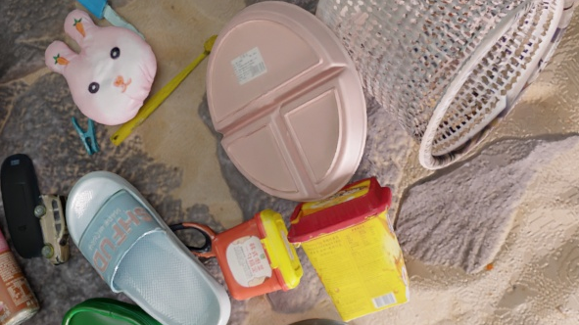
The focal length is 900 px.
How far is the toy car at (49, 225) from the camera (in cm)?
112.5
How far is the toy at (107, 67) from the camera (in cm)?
112.5
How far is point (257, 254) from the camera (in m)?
0.982
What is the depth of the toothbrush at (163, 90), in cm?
111.0
